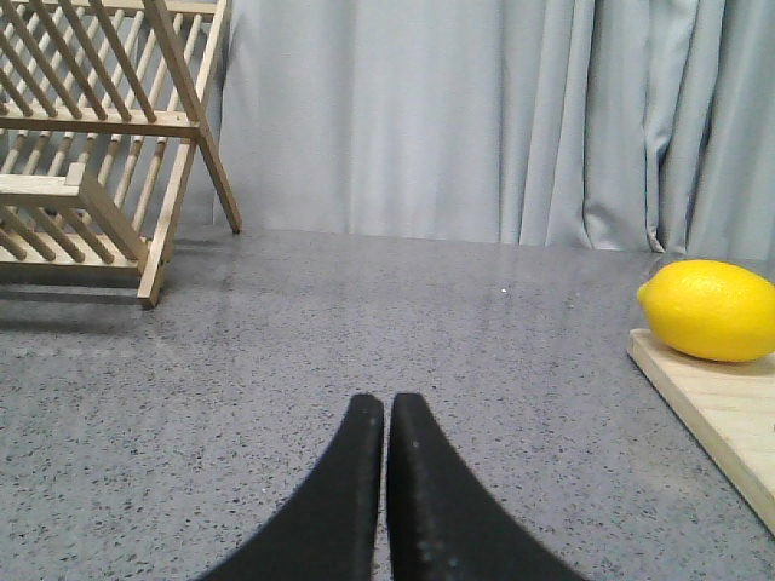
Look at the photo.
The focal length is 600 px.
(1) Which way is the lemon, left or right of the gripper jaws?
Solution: right
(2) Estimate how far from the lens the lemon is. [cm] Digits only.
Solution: 36.7
